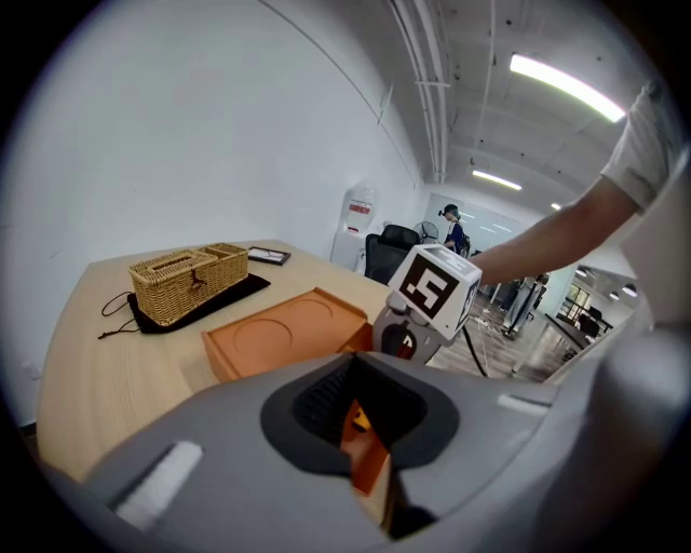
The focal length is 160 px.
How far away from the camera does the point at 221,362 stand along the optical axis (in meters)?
0.14

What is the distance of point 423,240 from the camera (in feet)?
13.53

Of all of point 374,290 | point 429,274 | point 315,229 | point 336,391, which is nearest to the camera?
point 336,391

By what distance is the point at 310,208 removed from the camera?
1139 millimetres

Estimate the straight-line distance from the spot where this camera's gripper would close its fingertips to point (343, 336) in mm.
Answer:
151

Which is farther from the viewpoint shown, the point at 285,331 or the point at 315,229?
the point at 315,229

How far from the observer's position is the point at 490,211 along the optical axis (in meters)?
3.21

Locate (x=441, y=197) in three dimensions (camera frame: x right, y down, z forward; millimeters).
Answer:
(2459, -2070, 3734)

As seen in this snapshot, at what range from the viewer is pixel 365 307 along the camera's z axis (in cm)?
49.0

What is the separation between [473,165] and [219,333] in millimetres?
4746

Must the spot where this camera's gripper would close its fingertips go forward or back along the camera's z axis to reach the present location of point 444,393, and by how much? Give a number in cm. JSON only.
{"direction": "back", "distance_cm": 6.1}

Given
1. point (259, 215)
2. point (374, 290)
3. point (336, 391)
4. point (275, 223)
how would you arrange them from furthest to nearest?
point (275, 223)
point (259, 215)
point (374, 290)
point (336, 391)

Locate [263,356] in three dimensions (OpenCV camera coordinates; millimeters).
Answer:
(-105, 102, 177)

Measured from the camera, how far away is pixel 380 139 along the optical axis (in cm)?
147.4

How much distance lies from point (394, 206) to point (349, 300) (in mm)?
2484

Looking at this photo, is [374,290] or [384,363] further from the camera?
[374,290]

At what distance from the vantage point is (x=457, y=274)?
0.13 meters

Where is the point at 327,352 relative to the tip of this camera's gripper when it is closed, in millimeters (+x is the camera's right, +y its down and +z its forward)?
(-37, 55, 104)

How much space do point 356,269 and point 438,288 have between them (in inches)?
54.92

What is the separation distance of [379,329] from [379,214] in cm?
215.7

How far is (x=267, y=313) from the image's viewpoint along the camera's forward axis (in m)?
0.25

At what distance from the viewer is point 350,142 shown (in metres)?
1.15

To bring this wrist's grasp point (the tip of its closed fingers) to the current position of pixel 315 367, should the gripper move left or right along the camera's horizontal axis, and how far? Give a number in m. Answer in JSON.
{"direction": "left", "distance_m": 0.026}

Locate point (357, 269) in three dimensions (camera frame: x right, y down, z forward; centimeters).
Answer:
(9.2, -5.3, 154.0)

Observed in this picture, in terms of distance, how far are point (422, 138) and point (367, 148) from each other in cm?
226.1

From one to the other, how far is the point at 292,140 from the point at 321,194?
0.45 m

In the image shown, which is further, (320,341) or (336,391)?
(320,341)
